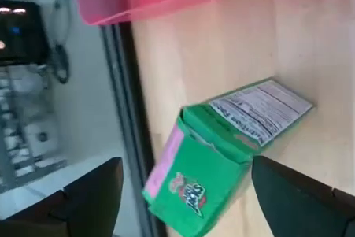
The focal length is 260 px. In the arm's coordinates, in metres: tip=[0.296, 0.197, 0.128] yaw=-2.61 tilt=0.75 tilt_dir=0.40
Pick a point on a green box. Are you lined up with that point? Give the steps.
Green box: at (219, 161)
Going straight down, the gripper lands at: (194, 161)
Error right in the picture: about 0.012 m
Error up in the picture: about 0.002 m
Picture right, in the arm's axes = (cos(yaw), sin(yaw)) = (cos(-2.61), sin(-2.61)) = (-0.862, -0.507)
Picture up, in the arm's axes = (-sin(yaw), cos(yaw)) = (0.507, -0.862)
Move = error right * picture right + error up * picture up = 0.012 * (-0.862, -0.507) + 0.002 * (0.507, -0.862) = (-0.009, -0.008) m
Target = tip + move = (0.296, 0.197) + (-0.009, -0.008) = (0.287, 0.189) m
Length of the move = sqrt((-0.009)^2 + (-0.008)^2) = 0.012 m
Lined up (within 0.02 m)? 0.012 < 0.02, so yes
